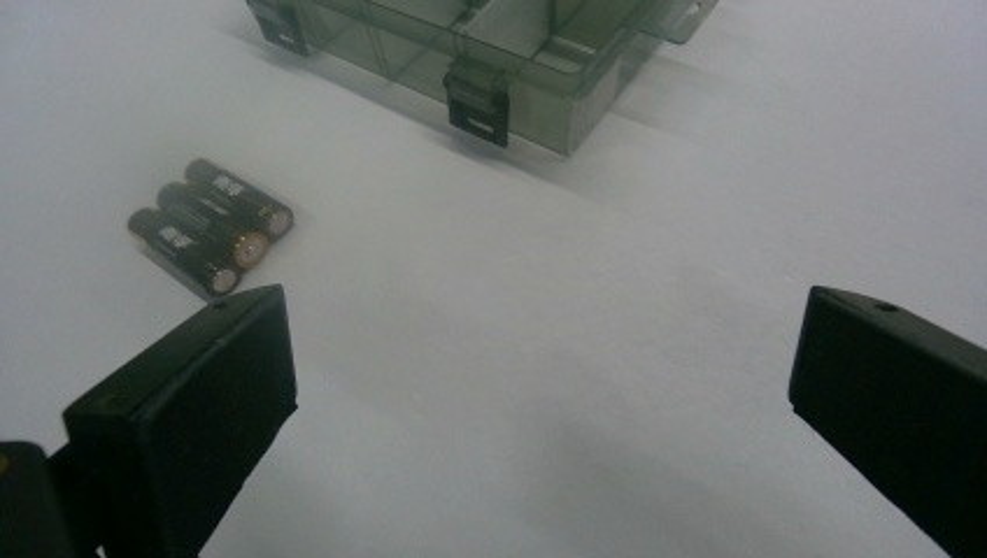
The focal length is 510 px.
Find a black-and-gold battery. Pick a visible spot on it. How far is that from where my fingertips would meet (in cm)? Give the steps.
Where the fingertips would meet: at (532, 317), depth ≈ 11.2 cm
Black-and-gold battery: at (187, 249), depth ≈ 18.2 cm
Ahead = object depth − fingertip depth = 18.2 − 11.2 = 7.0 cm
Right of the fingertips ≈ -11.9 cm
Down from the fingertips ≈ -1.9 cm
Straight-line distance = √(ahead² + right² + down²) = √(7.0² + (-11.9)² + (-1.9)²) = 13.9 cm
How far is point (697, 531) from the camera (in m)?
0.136
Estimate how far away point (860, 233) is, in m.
0.176
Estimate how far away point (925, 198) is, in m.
0.181
